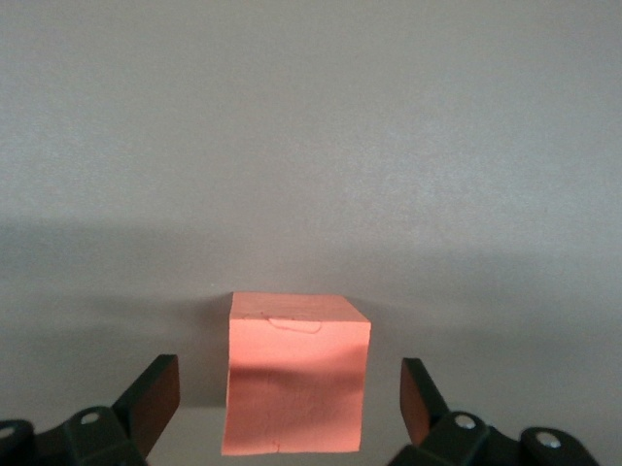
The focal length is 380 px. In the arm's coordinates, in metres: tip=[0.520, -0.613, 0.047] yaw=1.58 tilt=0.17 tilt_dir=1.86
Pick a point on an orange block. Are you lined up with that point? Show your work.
Orange block: pixel (296, 373)
Where the gripper would land: (290, 379)
Offset right in the image: about 0.002 m
Offset up in the image: about 0.006 m
Image right, in the arm's axes = (cos(yaw), sin(yaw)) = (cos(1.58), sin(1.58)) = (-0.009, 1.000)
Image up, in the arm's axes = (-sin(yaw), cos(yaw)) = (-1.000, -0.009)
Move = offset right * image right + offset up * image up = 0.002 * (-0.009, 1.000) + 0.006 * (-1.000, -0.009) = (-0.006, 0.002) m
Goal = tip + move = (0.520, -0.613) + (-0.006, 0.002) = (0.514, -0.611) m
Length of the move = sqrt((-0.006)^2 + 0.002^2) = 0.006 m
Lined up (within 0.02 m)? 0.006 < 0.02, so yes
